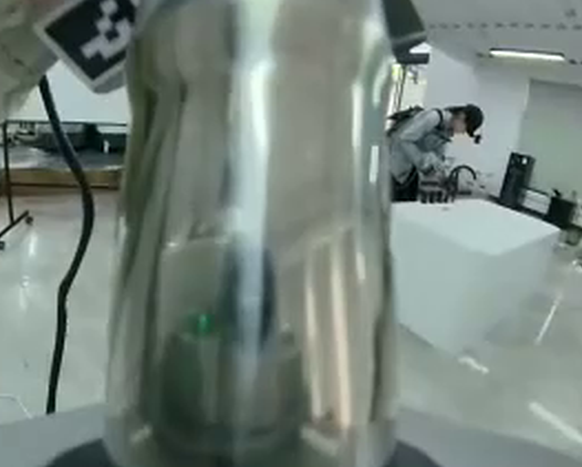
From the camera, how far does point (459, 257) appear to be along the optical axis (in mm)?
1472

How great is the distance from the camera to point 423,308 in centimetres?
164.0

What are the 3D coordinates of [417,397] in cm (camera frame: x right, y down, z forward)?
(51.9, 66.3, 126.7)

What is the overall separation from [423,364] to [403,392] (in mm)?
238

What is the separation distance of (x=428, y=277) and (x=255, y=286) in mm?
1710

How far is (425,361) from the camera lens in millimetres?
1484

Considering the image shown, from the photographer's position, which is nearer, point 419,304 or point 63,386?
point 63,386

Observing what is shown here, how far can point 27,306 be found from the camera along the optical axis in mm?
1277

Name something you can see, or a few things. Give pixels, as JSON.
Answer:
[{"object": "chrome wand", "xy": [251, 138]}]

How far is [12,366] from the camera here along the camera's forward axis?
955 millimetres

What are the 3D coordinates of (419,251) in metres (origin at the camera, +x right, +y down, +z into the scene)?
(0.644, 0.091, 1.644)

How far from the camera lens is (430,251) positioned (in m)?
1.591

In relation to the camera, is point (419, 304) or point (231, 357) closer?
point (231, 357)

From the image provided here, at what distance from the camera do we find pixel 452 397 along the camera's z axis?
1282mm

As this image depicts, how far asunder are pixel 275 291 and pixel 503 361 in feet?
6.398

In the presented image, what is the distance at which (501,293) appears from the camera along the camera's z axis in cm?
167.4

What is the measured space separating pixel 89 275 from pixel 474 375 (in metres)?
2.045
